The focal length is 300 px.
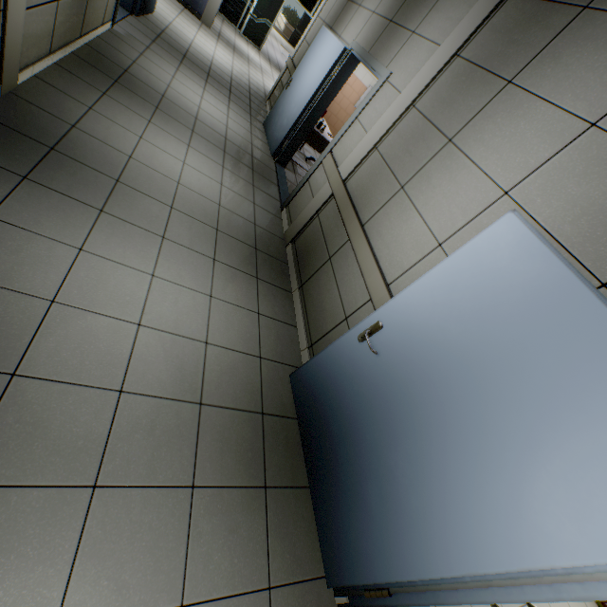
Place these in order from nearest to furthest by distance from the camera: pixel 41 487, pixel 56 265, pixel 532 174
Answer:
pixel 41 487 → pixel 532 174 → pixel 56 265

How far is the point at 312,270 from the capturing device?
3.44 metres

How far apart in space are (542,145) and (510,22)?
1.34 meters

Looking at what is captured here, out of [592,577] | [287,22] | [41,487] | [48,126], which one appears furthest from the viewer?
[287,22]

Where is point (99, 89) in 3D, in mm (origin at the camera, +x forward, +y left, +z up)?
(3514, 2366, 2476)

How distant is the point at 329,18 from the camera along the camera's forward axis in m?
6.07

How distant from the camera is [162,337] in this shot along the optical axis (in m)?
2.20

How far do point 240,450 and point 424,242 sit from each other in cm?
201

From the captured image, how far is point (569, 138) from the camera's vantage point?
1.73 m

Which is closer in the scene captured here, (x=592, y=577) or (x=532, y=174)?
(x=592, y=577)

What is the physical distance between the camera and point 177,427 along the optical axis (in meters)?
1.91

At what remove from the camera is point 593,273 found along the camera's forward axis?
1447 mm

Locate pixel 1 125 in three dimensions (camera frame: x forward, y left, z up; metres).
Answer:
(2.39, 2.38, 1.40)

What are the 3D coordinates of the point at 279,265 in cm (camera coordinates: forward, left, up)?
(376, 30, 48)

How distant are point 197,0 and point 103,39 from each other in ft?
20.0

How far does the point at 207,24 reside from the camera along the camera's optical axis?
8.70 metres

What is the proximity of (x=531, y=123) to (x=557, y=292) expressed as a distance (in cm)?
128

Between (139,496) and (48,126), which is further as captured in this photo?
(48,126)

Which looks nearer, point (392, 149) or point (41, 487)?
point (41, 487)

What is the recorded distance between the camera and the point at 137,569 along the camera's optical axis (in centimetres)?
143

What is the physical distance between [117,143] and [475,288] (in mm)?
3606

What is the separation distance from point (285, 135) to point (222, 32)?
7221mm

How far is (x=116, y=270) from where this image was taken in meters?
2.28
